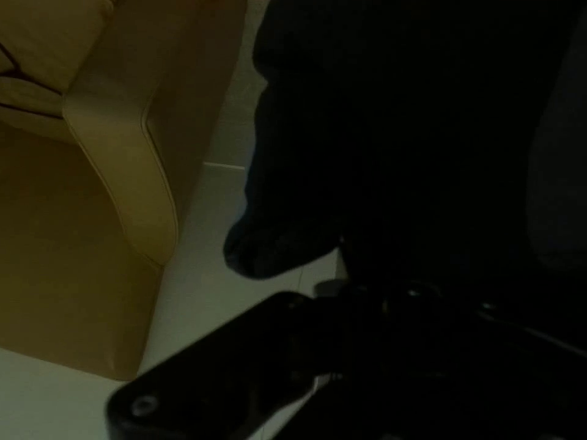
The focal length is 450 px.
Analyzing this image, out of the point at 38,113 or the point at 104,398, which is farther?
the point at 104,398

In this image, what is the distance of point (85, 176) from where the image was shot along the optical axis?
1.150m

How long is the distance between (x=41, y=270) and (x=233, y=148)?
65.0 centimetres

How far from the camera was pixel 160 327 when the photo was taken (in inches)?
48.07

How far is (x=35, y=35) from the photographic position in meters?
0.761

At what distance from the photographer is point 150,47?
2.014ft

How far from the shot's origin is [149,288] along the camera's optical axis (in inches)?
46.93

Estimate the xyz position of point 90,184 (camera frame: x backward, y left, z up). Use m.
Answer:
(-1.148, 0.529, 0.092)

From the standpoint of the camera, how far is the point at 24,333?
1.083 metres

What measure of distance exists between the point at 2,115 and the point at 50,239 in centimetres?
32.9

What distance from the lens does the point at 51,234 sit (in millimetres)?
1119

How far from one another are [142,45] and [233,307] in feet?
2.559

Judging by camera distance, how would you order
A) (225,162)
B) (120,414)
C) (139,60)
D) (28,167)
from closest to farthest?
1. (120,414)
2. (139,60)
3. (28,167)
4. (225,162)

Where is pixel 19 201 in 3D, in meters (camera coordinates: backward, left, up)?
(-1.131, 0.709, 0.048)

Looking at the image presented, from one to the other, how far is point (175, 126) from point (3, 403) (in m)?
0.997

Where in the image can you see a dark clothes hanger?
[14,74]

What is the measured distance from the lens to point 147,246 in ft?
3.469

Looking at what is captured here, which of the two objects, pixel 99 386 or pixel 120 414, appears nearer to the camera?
pixel 120 414
